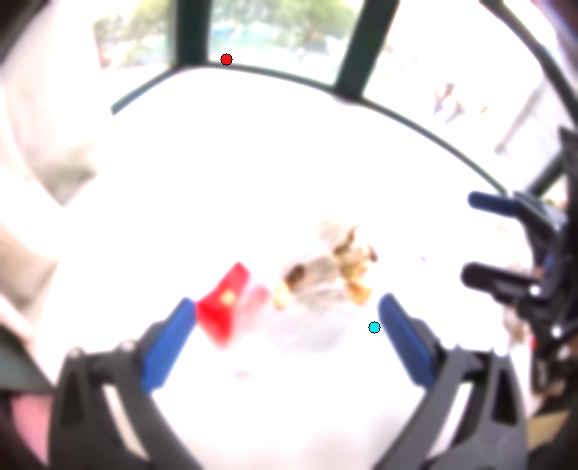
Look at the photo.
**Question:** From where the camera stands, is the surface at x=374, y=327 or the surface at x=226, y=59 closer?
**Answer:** The surface at x=374, y=327

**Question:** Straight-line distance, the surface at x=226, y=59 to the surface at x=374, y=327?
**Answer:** 73 centimetres

